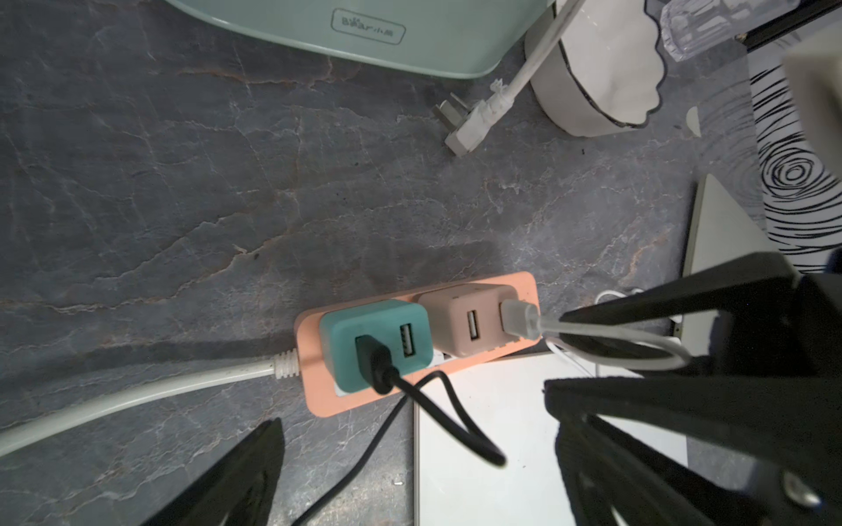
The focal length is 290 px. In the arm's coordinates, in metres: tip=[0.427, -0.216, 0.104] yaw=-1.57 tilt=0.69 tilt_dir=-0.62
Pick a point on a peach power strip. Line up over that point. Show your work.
Peach power strip: pixel (326, 402)
Spot straight below the gripper: (349, 365)
Offset right in the picture: about -0.019 m
Offset up in the picture: about -0.009 m
Picture right, in the arm's axes = (cos(yaw), sin(yaw)) = (cos(-1.57), sin(-1.57)) = (0.001, -1.000)
Picture up, in the arm's axes = (-sin(yaw), cos(yaw)) = (1.000, 0.001)
Move = offset right * picture right + offset up * picture up = -0.019 * (0.001, -1.000) + (-0.009) * (1.000, 0.001) = (-0.009, 0.019) m
Goal = tip + move = (0.427, -0.216) + (-0.009, 0.019) = (0.418, -0.197) m
Length of the move = sqrt((-0.009)^2 + 0.019^2) = 0.021 m
Lined up before the move (within 0.02 m)? 0.021 >= 0.02, so no
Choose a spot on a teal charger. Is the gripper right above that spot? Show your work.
Teal charger: pixel (393, 320)
Spot straight below the gripper: (349, 365)
Offset right in the picture: about -0.001 m
Offset up in the picture: about 0.032 m
Picture right, in the arm's axes = (cos(yaw), sin(yaw)) = (cos(-1.57), sin(-1.57)) = (0.001, -1.000)
Picture up, in the arm's axes = (-sin(yaw), cos(yaw)) = (1.000, 0.001)
Move = offset right * picture right + offset up * picture up = -0.001 * (0.001, -1.000) + 0.032 * (1.000, 0.001) = (0.032, 0.001) m
Goal = tip + move = (0.427, -0.216) + (0.032, 0.001) = (0.459, -0.215) m
Length of the move = sqrt(0.032^2 + 0.001^2) = 0.032 m
Lined up (within 0.02 m)? 0.032 >= 0.02, so no
